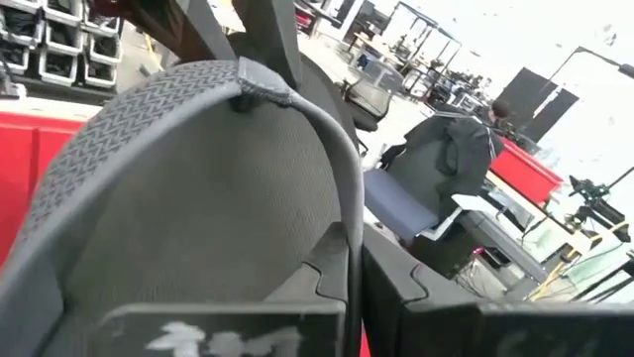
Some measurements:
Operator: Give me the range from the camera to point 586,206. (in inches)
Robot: Depth: 82.0 inches.
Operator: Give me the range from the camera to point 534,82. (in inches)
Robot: Depth: 124.4 inches.
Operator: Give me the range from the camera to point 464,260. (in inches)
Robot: Depth: 84.9 inches.
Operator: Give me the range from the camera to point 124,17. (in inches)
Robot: Depth: 5.9 inches.
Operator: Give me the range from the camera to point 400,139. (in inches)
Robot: Depth: 79.1 inches.
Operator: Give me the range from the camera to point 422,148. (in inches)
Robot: Depth: 77.0 inches.
